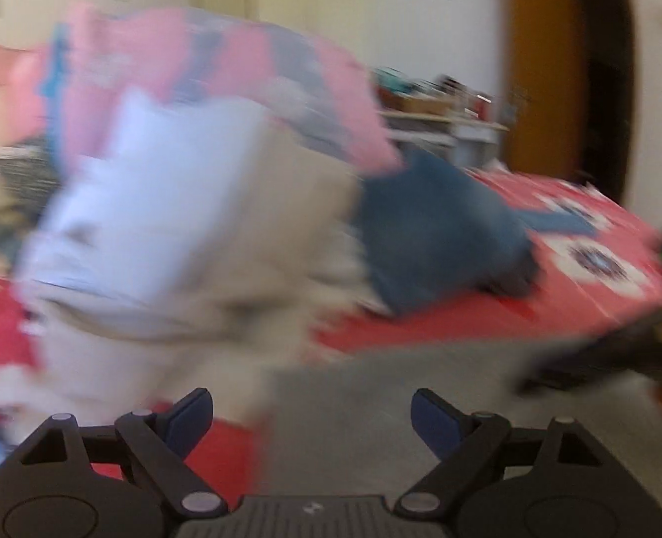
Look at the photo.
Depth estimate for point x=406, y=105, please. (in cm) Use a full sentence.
The distance from the camera to point x=406, y=105 is 214.7 cm.
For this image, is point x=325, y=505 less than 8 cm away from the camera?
yep
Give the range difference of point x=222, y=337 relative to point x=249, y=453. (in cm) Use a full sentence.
The distance from the camera to point x=222, y=337 minus the distance to point x=249, y=453 comes out to 9.4 cm.
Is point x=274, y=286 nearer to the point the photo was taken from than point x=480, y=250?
yep
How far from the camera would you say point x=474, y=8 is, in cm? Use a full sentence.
The scene depth at point x=474, y=8 is 205.7 cm.
